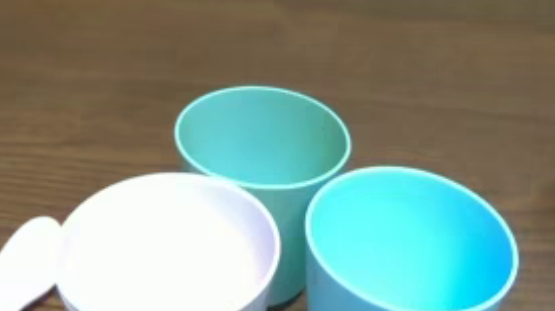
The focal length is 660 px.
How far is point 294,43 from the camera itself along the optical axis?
1.789 ft

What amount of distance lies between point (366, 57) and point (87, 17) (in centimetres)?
24.4

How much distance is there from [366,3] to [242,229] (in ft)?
1.33

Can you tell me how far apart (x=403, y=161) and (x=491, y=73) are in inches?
6.18

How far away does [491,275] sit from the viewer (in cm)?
24.5

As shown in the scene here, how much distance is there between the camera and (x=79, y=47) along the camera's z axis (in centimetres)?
51.4

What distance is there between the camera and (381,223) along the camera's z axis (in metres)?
0.28

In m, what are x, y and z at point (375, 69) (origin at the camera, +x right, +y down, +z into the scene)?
(0.078, -0.069, 0.518)

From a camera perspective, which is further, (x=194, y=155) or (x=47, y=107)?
(x=47, y=107)

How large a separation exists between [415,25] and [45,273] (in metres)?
0.40

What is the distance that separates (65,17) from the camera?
55.7cm

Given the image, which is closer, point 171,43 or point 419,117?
point 419,117

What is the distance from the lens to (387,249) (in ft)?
0.94

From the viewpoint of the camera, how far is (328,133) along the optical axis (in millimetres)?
299

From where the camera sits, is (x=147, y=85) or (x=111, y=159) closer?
(x=111, y=159)

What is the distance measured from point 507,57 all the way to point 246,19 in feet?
0.75

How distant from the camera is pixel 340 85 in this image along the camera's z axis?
493 millimetres

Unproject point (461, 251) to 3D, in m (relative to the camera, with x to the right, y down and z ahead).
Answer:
(0.074, 0.038, 0.267)

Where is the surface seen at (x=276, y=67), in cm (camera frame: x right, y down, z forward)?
(-0.1, -7.0, 51.0)

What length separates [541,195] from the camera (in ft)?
1.31

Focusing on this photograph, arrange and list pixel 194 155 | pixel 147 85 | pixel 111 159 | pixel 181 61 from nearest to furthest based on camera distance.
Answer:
pixel 194 155 → pixel 111 159 → pixel 147 85 → pixel 181 61

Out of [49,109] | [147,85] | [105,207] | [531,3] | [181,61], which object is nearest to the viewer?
[105,207]

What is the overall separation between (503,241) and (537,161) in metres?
0.21
